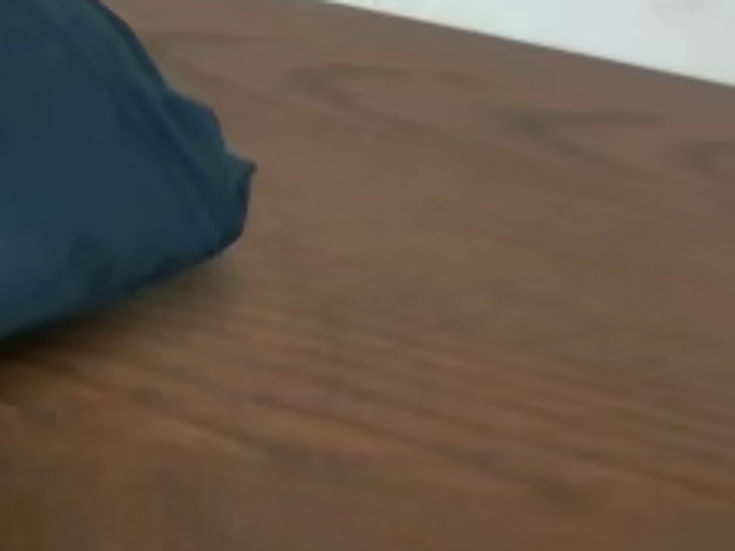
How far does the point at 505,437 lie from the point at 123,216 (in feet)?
0.493

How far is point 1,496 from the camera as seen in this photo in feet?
0.951

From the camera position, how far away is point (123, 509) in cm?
29.8

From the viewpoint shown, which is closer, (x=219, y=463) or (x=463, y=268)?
(x=219, y=463)

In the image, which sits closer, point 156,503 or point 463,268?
point 156,503

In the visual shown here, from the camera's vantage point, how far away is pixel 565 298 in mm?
437

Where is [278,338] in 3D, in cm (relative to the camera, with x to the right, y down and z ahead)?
(-3.1, 2.1, 37.0)

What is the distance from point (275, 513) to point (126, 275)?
81 millimetres

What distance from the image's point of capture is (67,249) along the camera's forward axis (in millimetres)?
277

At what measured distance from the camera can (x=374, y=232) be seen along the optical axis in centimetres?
43.6

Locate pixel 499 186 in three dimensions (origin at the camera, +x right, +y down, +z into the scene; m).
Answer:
(0.058, -0.041, 0.491)

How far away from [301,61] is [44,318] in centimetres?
29.4

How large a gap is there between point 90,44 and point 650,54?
16.27 inches

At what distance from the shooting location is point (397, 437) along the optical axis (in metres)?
0.351

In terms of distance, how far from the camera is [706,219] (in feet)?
1.698

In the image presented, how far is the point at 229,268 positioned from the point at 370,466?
0.097 metres

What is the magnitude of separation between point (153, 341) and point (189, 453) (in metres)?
0.048

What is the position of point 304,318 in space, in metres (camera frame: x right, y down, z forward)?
(-0.023, 0.014, 0.383)

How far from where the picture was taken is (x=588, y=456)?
36.8 cm

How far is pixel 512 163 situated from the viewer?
511 millimetres
